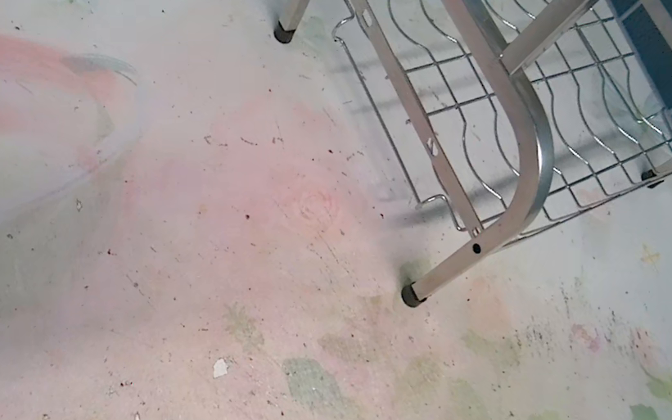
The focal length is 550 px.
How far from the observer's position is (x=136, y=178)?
35.6cm

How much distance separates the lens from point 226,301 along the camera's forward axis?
350 millimetres

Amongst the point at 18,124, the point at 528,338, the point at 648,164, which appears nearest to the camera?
the point at 18,124

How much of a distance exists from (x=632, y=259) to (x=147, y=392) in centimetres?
43.4

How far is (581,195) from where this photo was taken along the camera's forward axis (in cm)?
54.7

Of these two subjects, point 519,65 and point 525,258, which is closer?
point 519,65

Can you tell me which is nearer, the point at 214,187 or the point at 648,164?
the point at 214,187

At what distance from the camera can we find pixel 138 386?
0.989 feet

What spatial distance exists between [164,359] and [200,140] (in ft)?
0.498

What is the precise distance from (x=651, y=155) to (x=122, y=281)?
0.523 m

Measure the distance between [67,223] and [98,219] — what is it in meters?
0.020

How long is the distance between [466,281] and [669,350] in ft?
0.640

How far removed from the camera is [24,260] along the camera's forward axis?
30.0 centimetres

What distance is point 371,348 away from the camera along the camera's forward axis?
0.384 meters

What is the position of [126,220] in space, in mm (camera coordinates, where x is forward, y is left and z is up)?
(341, 138, -7)

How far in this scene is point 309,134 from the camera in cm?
43.8

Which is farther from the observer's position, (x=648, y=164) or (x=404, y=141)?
(x=648, y=164)

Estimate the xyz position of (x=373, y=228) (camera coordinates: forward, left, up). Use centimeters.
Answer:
(42.8, -2.4, -1.5)

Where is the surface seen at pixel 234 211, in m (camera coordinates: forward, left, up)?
(0.380, 0.073, -0.003)

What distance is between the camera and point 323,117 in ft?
1.480

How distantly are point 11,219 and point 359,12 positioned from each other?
26.3 cm

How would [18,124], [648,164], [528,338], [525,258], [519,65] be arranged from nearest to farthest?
[519,65]
[18,124]
[528,338]
[525,258]
[648,164]

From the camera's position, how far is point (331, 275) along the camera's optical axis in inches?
15.49
